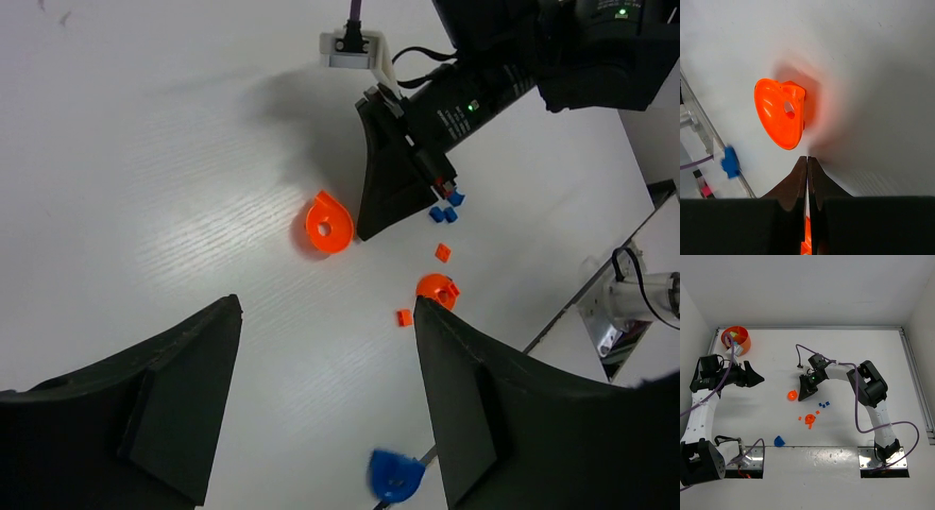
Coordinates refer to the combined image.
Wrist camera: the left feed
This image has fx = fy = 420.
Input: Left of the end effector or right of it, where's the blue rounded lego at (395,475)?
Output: right
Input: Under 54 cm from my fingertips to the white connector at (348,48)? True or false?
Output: true
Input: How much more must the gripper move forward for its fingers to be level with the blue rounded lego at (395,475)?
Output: 0.3 in
